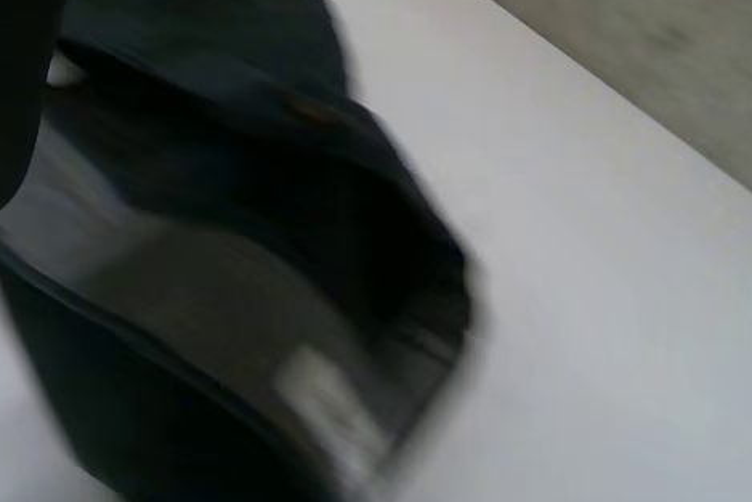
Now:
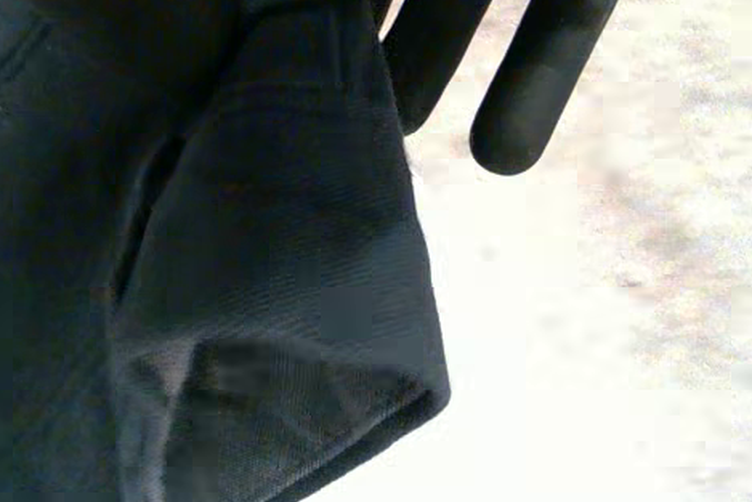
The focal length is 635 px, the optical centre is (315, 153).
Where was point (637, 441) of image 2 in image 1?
out of view
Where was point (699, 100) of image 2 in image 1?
out of view
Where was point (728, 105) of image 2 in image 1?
out of view
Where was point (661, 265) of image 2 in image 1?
out of view
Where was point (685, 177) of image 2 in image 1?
out of view
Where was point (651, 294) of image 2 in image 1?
out of view
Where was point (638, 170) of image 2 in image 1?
out of view
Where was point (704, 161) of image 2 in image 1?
out of view
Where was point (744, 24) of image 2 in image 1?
out of view
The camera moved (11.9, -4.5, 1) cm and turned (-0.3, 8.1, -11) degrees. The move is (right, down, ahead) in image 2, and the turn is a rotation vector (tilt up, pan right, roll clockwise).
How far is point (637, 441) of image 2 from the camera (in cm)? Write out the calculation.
Same point in image 1: out of view, so can't triangulate
Estimated depth ≈ 61.7 cm
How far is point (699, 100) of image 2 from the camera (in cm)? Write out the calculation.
Same point in image 1: out of view, so can't triangulate
Estimated depth ≈ 53.9 cm
